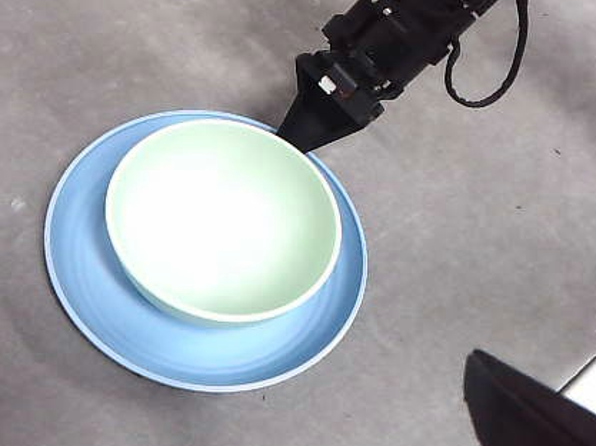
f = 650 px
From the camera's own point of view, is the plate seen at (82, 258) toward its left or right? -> Left
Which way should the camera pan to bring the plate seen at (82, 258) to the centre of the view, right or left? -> Left
